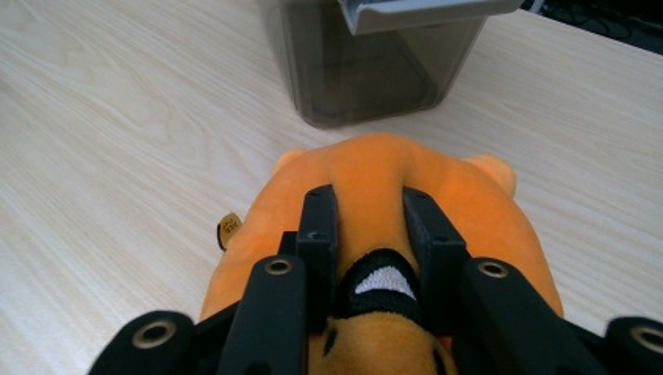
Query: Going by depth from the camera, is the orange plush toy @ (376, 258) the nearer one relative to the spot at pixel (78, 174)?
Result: Yes.
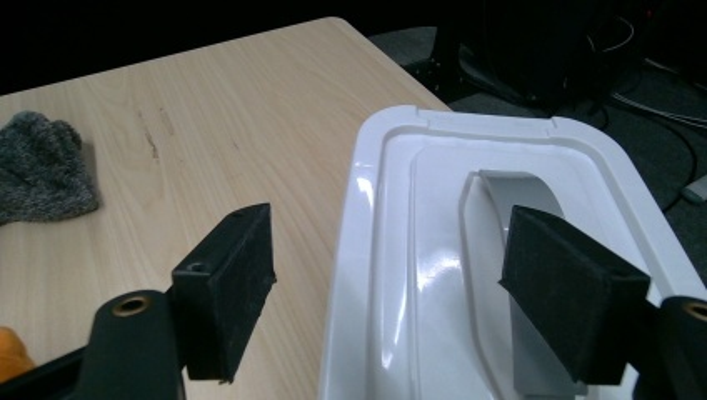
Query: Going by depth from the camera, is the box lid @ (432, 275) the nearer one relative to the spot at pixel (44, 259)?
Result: Yes.
